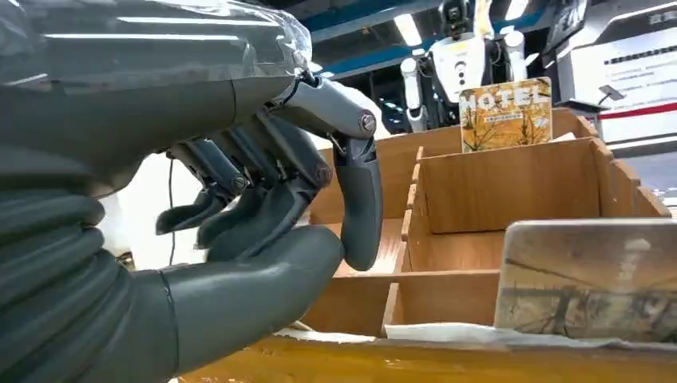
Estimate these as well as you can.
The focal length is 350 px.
distance the point at (471, 17) to the point at (425, 104) (feet)	1.6
depth to the point at (471, 17) (feet)	5.9
lens-to-point at (425, 104) distance (feet)	6.5
the point at (432, 93) observed depth (feet)	6.4
